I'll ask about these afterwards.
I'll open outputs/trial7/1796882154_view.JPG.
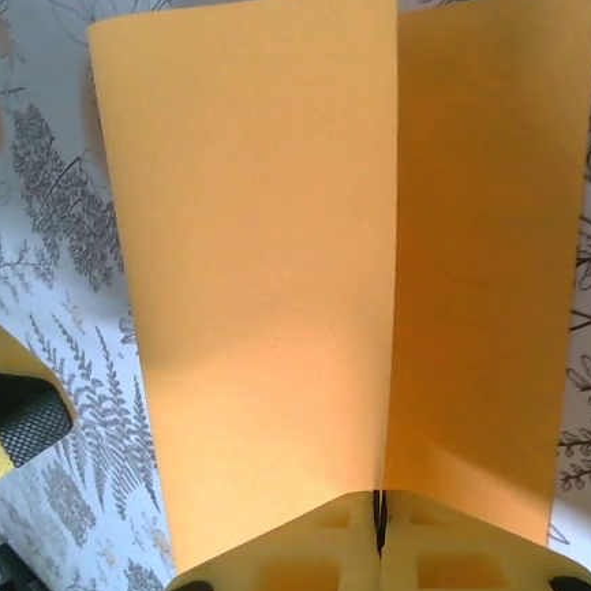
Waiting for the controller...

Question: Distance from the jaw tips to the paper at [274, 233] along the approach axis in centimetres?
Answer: around 3.5 centimeters

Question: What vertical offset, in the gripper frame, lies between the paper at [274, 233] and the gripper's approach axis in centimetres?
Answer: up by 4.1 centimeters

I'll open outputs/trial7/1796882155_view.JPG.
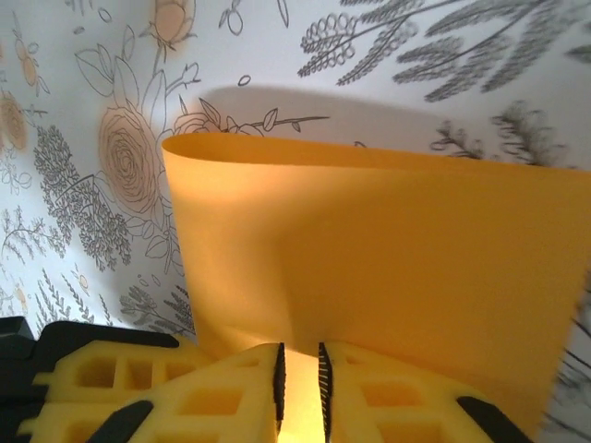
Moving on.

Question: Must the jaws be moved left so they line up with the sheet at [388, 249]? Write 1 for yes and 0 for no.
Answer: 0

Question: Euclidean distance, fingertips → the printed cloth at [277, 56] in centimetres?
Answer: around 7.5 centimeters

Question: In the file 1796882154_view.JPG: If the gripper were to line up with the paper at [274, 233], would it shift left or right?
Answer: left

